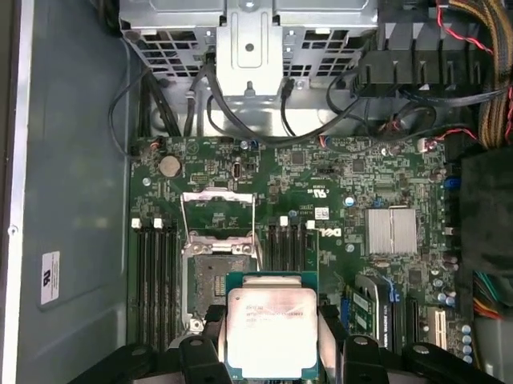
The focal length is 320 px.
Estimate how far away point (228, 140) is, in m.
0.30
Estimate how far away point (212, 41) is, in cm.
25.3
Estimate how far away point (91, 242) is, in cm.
24.3
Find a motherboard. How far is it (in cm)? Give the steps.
Location: (221, 206)
Edges: (128, 239), (453, 251)
Size in pixels = √((453 − 128)² + (251 − 239)²) = 325 px
Physical size ≈ 30.8 cm
Depth = focal length × physical size ÷ size in pixels = 320 × 30.8 ÷ 325 = 30.3 cm
